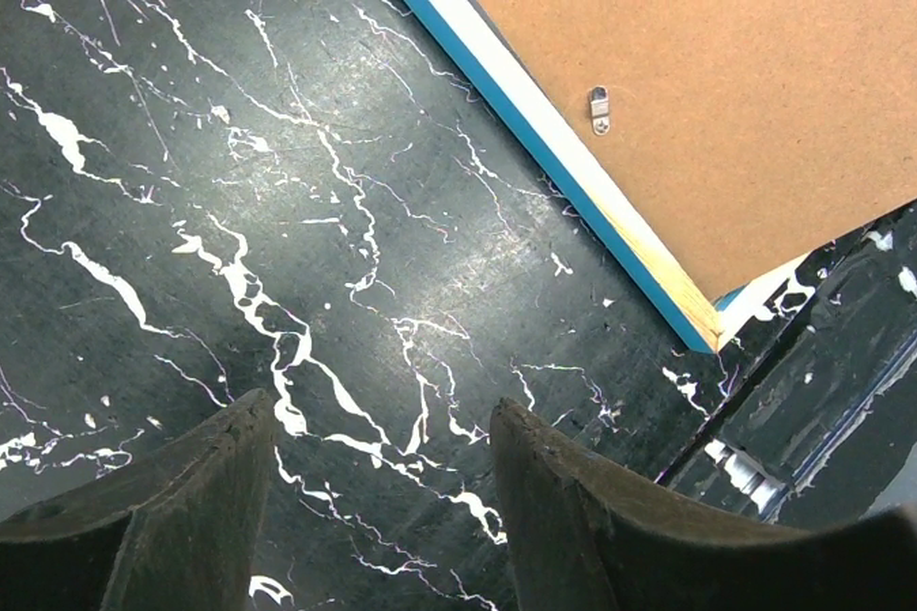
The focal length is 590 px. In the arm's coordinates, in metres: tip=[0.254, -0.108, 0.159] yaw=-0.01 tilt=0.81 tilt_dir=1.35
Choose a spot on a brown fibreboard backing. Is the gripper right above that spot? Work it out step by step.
Brown fibreboard backing: pixel (787, 101)
Going straight down, the gripper lands at: (321, 342)
Offset right in the picture ≈ 0.201 m
Offset up in the picture ≈ 0.112 m
Picture right, in the arm's axes = (cos(yaw), sin(yaw)) = (cos(-0.01), sin(-0.01)) = (1.000, -0.010)
Picture up, in the arm's axes = (-sin(yaw), cos(yaw)) = (0.010, 1.000)
Move = offset right · picture right + offset up · picture up = 0.201 · (1.000, -0.010) + 0.112 · (0.010, 1.000) = (0.202, 0.110) m
Target = tip + move = (0.254, -0.108) + (0.202, 0.110) = (0.456, 0.002) m
Distance to move = √(0.202² + 0.110²) = 0.230 m
Lined up (within 0.02 m)? 0.230 ≥ 0.02, so no
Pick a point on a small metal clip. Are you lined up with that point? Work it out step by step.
Small metal clip: pixel (597, 95)
Going straight down, the gripper lands at: (321, 342)
Offset right in the picture ≈ 0.129 m
Offset up in the picture ≈ 0.119 m
Picture right, in the arm's axes = (cos(yaw), sin(yaw)) = (cos(-0.01), sin(-0.01)) = (1.000, -0.010)
Picture up, in the arm's axes = (-sin(yaw), cos(yaw)) = (0.010, 1.000)
Move = offset right · picture right + offset up · picture up = 0.129 · (1.000, -0.010) + 0.119 · (0.010, 1.000) = (0.130, 0.118) m
Target = tip + move = (0.254, -0.108) + (0.130, 0.118) = (0.384, 0.010) m
Distance to move = √(0.130² + 0.118²) = 0.176 m
Lined up (within 0.02 m)? 0.176 ≥ 0.02, so no
